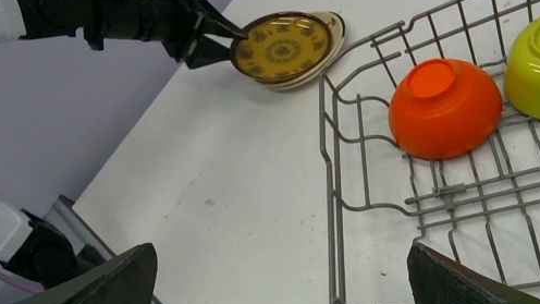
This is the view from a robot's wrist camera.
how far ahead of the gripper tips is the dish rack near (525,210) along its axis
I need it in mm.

135

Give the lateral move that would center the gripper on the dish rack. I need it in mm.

right by 209

